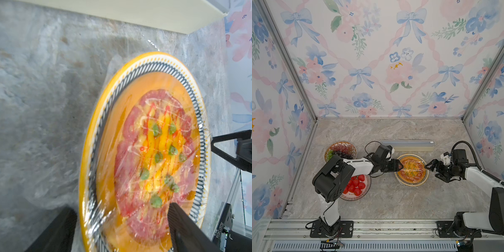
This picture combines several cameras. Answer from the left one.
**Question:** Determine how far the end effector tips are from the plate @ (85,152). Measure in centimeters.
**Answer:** About 4.8 centimeters.

